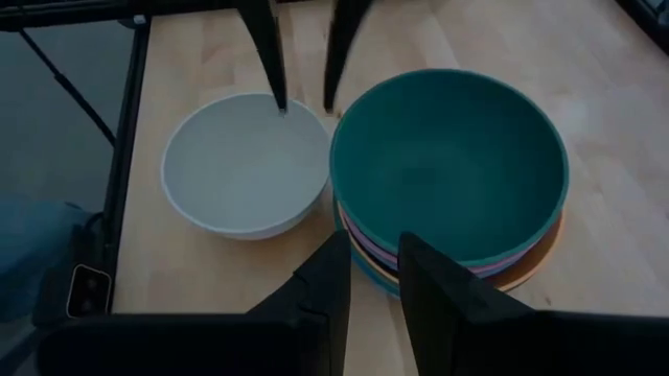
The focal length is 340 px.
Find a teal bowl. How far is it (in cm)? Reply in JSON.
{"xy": [450, 166], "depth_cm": 28.4}
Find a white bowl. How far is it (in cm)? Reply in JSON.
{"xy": [245, 166], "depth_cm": 35.6}
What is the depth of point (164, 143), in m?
0.394
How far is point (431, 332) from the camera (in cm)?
7.2
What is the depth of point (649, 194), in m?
0.369
